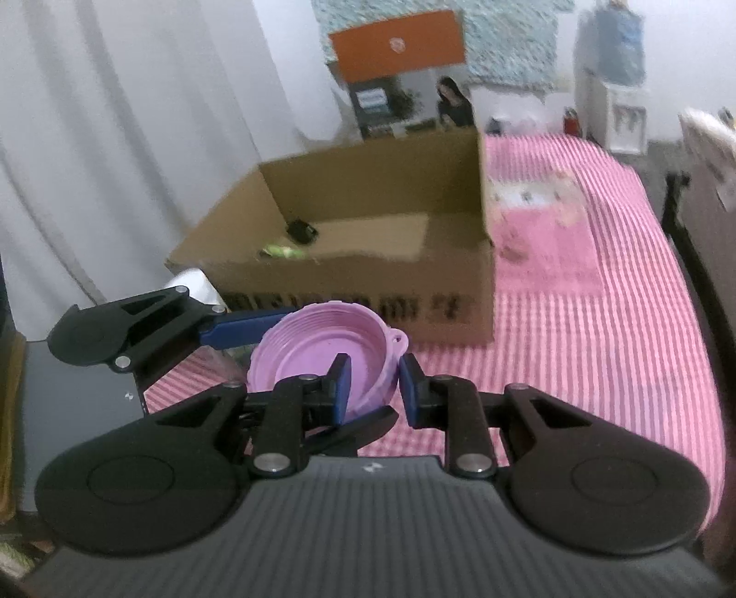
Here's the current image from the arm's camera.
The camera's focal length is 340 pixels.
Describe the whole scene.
A gripper holds a pinkish-purple plastic item over a table with a pink and white striped cloth. An open cardboard box sits on the table with a couple of small things inside. A pale curtain hangs on the left, and a water dispenser stands at the back.

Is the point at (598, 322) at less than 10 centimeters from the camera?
no

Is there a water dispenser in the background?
Yes, a water dispenser with a blue bottle stands at the back.

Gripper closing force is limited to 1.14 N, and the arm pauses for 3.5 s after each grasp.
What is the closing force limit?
1.14 N

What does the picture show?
A gripper is holding a round pinkish-purple plastic item in front of an open cardboard box on a striped tablecloth.

